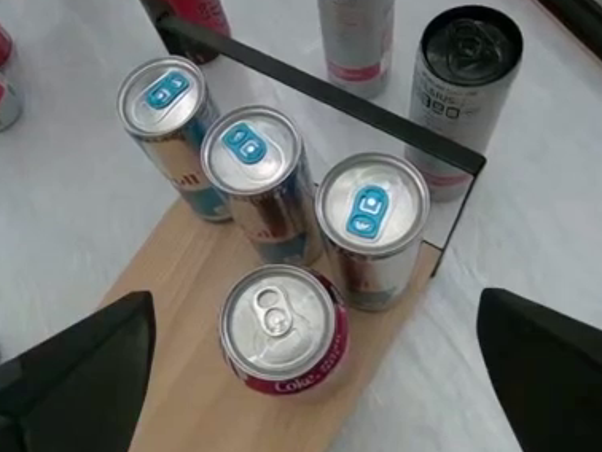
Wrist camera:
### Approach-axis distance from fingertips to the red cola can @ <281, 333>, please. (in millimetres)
111

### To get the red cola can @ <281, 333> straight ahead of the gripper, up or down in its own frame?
down

